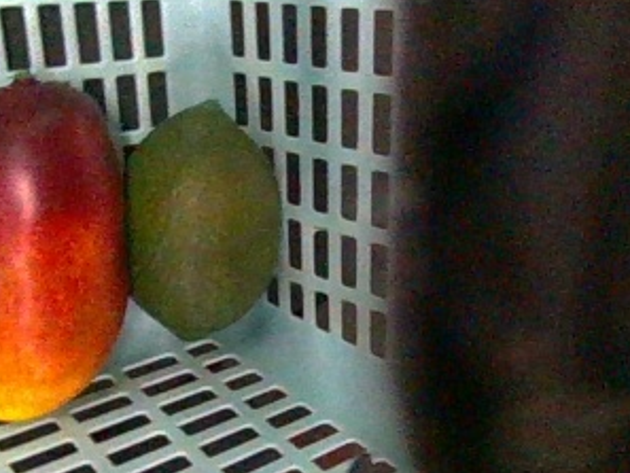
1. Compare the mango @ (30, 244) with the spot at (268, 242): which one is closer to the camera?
It looks like the mango @ (30, 244) is nearer.
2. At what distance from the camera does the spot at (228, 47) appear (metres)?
Close to 0.346 m.
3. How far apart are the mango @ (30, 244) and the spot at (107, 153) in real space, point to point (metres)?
About 0.046 m, straight-line.
